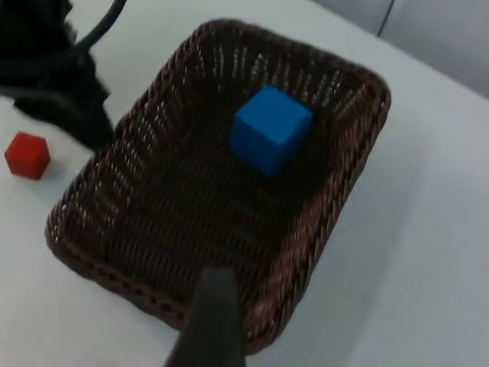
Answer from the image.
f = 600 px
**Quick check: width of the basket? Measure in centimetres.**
About 19.4 cm

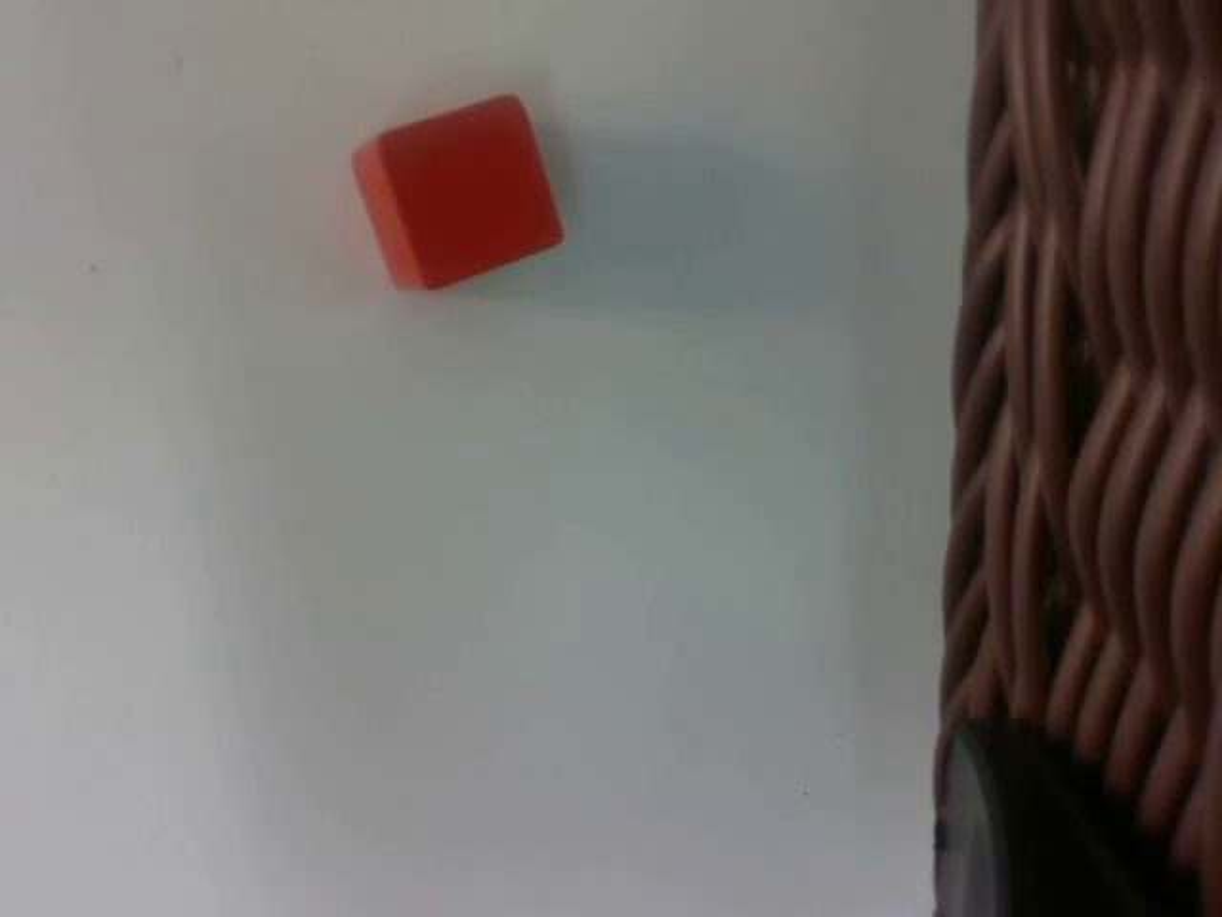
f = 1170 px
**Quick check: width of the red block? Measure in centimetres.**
About 3.6 cm

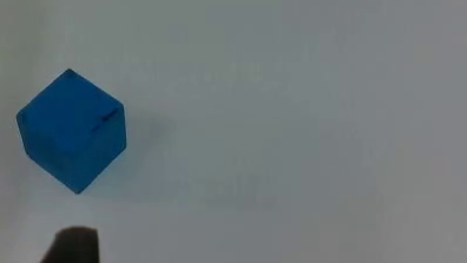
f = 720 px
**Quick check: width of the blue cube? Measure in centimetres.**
About 6.6 cm

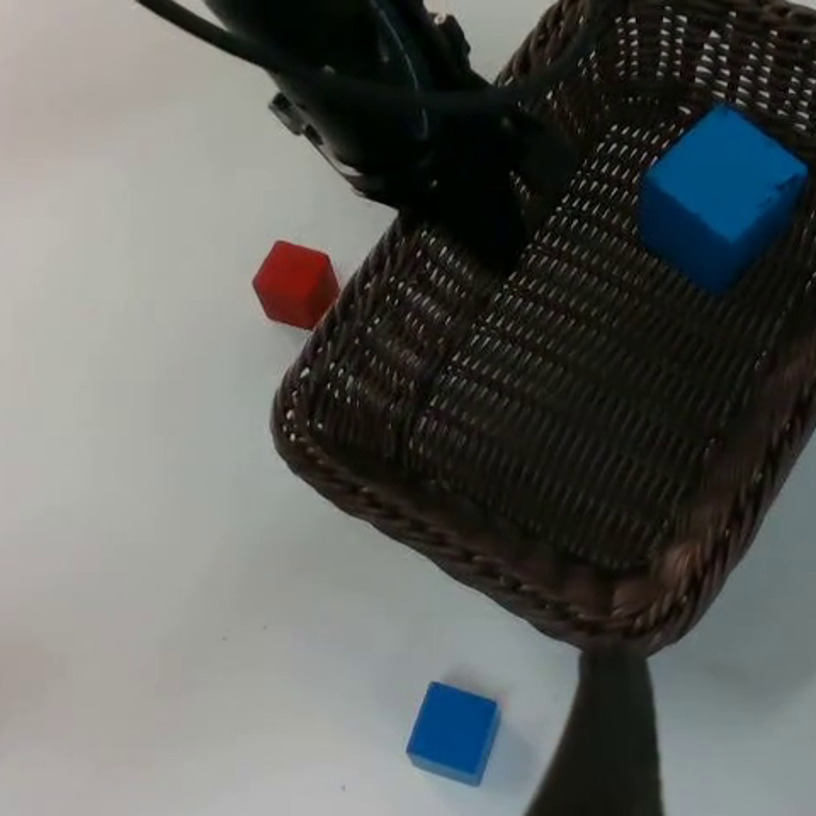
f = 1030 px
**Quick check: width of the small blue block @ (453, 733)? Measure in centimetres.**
About 3.2 cm

